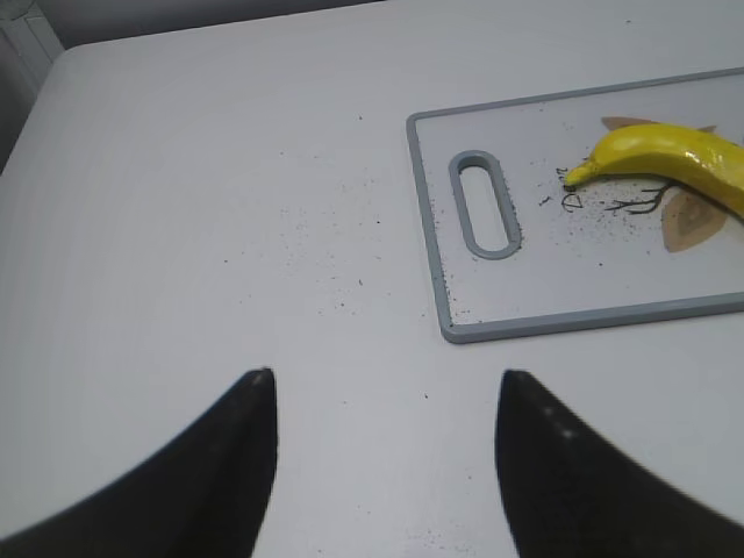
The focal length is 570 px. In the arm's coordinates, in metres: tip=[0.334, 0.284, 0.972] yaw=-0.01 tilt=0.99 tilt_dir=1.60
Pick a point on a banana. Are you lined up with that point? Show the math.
Banana: pixel (701, 159)
Going straight down, the gripper lands: below the picture
Offset right in the picture: about 0.210 m
Offset up in the picture: about 0.248 m
Picture right, in the arm's axes = (cos(yaw), sin(yaw)) = (cos(-0.01), sin(-0.01)) = (1.000, -0.010)
Picture up, in the arm's axes = (-sin(yaw), cos(yaw)) = (0.010, 1.000)
Move = offset right * picture right + offset up * picture up = 0.210 * (1.000, -0.010) + 0.248 * (0.010, 1.000) = (0.212, 0.246) m
New position = tip + move = (0.334, 0.284) + (0.212, 0.246) = (0.546, 0.530) m
Distance to move = sqrt(0.212^2 + 0.246^2) = 0.325 m
Lined up (within 0.02 m)? 0.325 >= 0.02, so no
